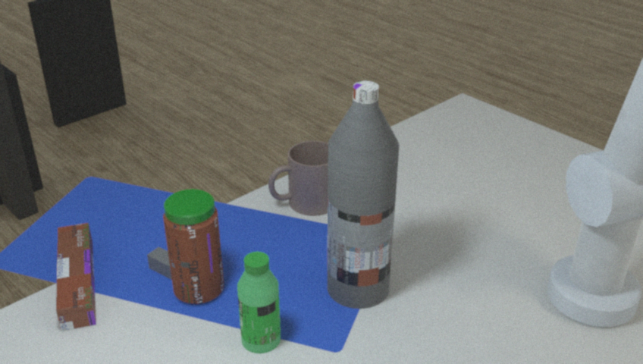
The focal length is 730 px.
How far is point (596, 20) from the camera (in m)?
4.17
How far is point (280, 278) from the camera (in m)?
1.04
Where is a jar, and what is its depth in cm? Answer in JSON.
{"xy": [193, 246], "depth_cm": 93.9}
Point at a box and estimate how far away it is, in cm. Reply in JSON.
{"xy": [75, 277], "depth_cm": 98.8}
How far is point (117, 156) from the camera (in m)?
2.87
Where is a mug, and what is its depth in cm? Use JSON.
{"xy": [305, 178], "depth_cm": 114.0}
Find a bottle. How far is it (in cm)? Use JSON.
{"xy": [361, 202], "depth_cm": 89.8}
